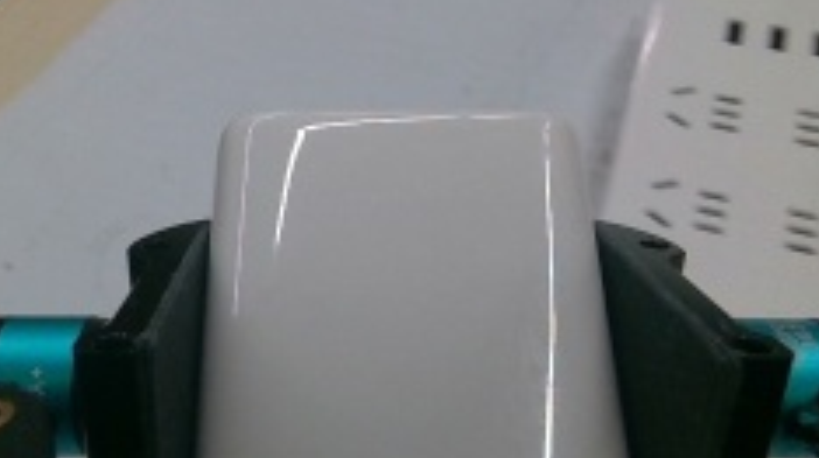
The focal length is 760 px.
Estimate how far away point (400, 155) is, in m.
0.102
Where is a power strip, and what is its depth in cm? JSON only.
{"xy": [768, 145], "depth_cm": 23.9}
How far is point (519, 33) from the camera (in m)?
0.323
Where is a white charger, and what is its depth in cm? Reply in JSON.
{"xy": [407, 396], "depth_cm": 8.8}
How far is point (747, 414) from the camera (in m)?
0.069
